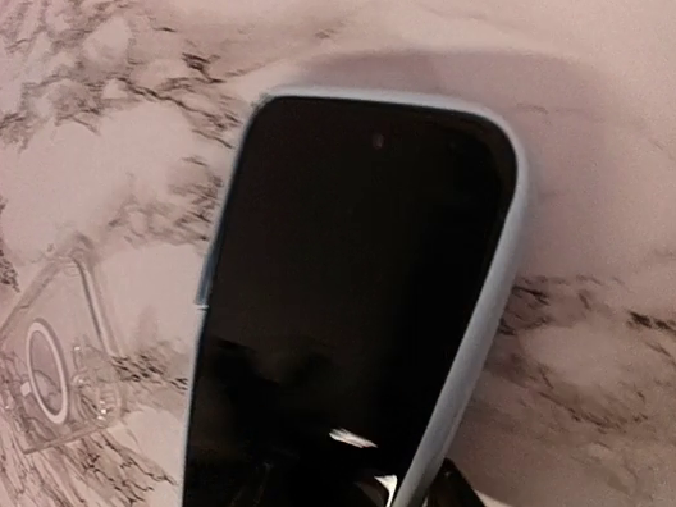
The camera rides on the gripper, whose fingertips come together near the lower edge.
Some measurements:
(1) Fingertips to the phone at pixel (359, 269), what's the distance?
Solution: 2.0 in
